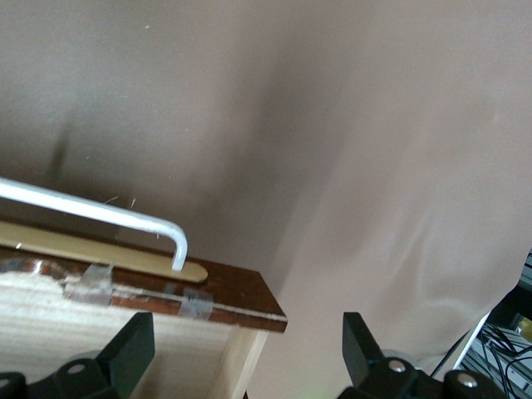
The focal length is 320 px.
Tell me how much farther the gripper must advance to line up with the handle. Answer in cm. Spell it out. Four centimetres.
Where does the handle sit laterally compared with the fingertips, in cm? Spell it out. Fifteen centimetres left.
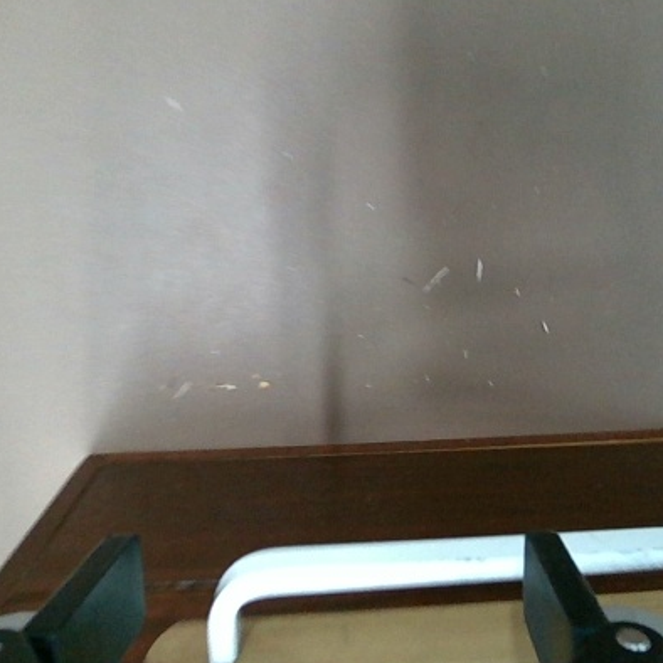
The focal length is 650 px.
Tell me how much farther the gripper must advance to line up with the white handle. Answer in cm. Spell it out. Three centimetres.
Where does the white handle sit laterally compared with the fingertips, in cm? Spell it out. Four centimetres right.
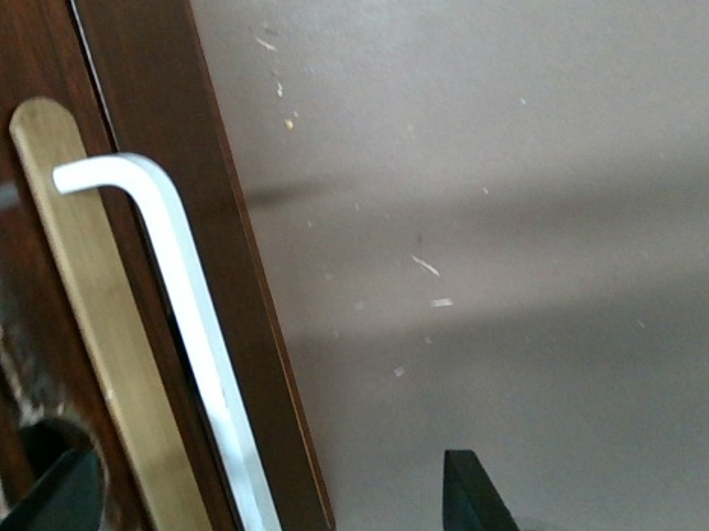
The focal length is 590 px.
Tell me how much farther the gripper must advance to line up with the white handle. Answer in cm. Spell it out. One centimetre.
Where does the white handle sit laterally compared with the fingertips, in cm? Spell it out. Four centimetres left.
